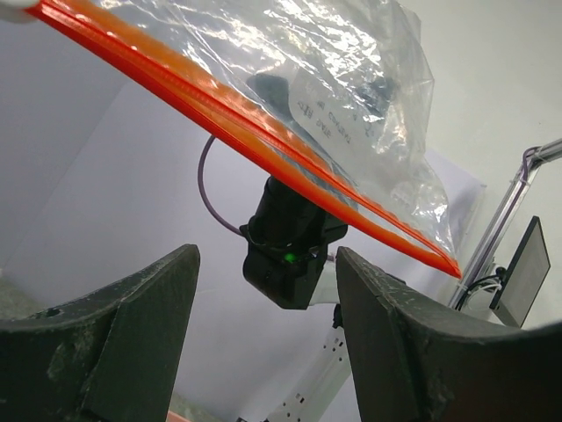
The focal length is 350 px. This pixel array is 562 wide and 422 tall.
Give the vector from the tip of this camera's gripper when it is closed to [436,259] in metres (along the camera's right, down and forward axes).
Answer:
(0.092, 0.009, 0.055)

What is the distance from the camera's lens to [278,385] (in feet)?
2.717

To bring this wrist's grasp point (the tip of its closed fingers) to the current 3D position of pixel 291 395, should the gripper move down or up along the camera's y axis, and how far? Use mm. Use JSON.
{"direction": "down", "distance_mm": 262}

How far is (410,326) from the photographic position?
6.9 cm

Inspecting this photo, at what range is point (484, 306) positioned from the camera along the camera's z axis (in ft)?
2.151

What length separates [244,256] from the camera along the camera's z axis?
862 millimetres

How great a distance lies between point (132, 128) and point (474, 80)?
3.021 ft

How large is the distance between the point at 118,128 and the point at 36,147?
0.197 metres

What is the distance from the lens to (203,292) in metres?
0.854

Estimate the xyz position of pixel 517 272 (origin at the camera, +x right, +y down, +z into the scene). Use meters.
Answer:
(0.428, 0.106, 0.613)

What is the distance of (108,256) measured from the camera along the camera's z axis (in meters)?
0.873

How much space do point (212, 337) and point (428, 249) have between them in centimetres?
74.4

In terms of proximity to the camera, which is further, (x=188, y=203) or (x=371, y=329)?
(x=188, y=203)

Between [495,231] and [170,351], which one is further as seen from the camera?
[495,231]

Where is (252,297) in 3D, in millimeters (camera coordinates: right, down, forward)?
(-68, 208, 850)

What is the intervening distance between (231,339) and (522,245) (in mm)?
650

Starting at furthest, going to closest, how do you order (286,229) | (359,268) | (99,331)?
(286,229), (359,268), (99,331)

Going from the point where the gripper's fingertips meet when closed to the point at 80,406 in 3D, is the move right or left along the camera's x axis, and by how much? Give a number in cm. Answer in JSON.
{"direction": "left", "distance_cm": 4.2}

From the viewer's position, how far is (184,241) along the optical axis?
871mm

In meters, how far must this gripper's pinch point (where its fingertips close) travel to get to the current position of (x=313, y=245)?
0.238

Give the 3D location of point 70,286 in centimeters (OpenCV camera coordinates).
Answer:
(-53.4, 18.5, 86.8)

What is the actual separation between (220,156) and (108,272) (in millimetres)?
411

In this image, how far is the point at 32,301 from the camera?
2.639 feet

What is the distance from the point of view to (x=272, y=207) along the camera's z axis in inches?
13.64

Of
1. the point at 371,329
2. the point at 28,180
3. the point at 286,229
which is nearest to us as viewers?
the point at 371,329

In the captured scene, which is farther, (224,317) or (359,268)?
(224,317)
